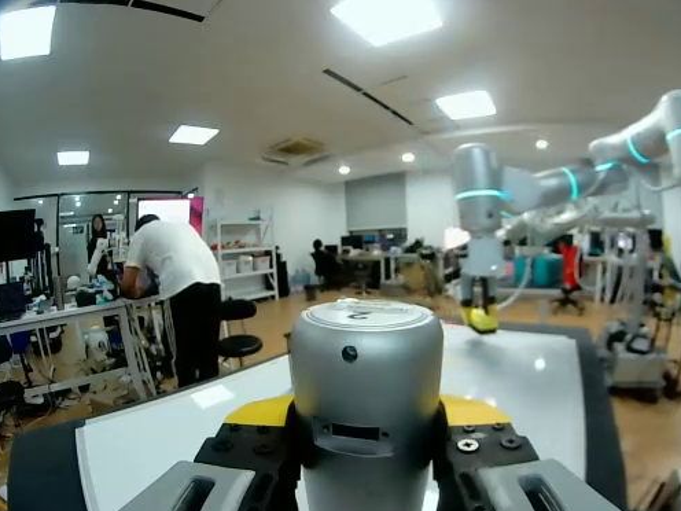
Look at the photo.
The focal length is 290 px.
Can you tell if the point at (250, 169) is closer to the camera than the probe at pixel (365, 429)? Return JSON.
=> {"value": false}
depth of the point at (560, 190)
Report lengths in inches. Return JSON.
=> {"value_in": 21.6}
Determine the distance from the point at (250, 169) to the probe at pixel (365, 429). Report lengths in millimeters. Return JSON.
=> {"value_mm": 5652}
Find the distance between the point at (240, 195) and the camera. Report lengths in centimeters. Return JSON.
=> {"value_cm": 506.5}
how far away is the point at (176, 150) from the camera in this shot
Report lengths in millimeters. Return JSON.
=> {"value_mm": 3841}
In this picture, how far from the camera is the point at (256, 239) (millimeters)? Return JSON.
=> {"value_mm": 5319}
